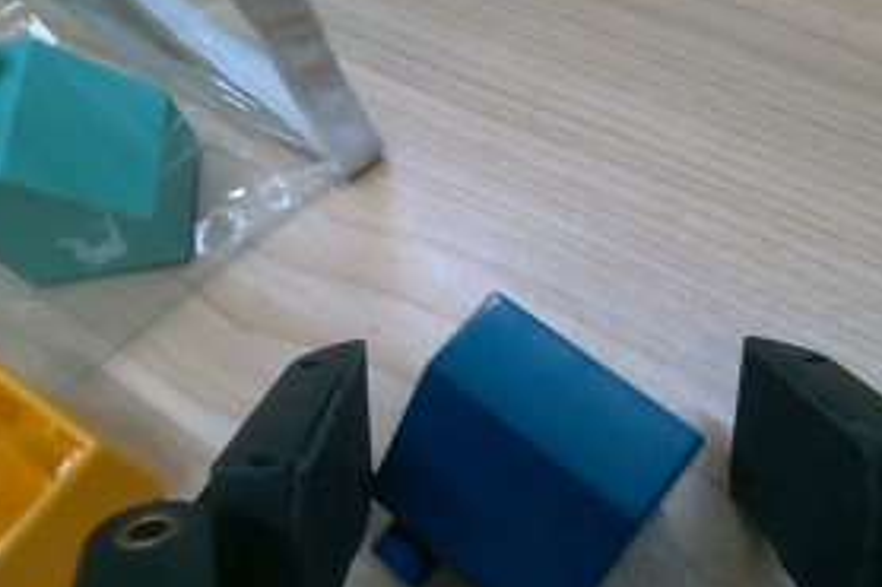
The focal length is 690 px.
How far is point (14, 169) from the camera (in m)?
0.106
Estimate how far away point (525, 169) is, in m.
0.136
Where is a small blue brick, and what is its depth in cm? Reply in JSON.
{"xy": [537, 474], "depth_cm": 8.6}
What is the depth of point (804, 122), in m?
0.136
